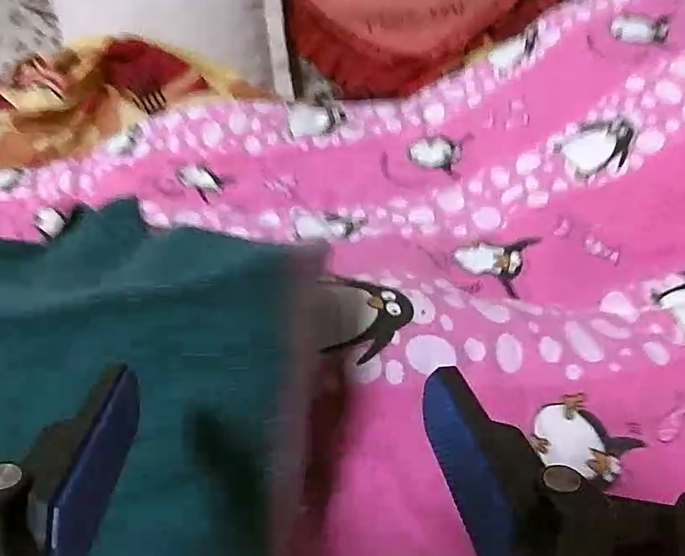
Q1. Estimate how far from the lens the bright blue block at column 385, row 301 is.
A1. The camera can't see the bright blue block from here.

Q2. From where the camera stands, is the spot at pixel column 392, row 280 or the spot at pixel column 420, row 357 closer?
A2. The spot at pixel column 420, row 357.

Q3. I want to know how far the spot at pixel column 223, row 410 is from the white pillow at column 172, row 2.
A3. Around 0.671 meters.

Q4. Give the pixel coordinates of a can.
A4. I'd need a view that shows the can, and this one doesn't.

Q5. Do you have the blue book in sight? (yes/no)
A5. No.

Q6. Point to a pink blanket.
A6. column 671, row 247

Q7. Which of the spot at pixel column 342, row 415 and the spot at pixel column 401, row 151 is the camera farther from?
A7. The spot at pixel column 401, row 151.

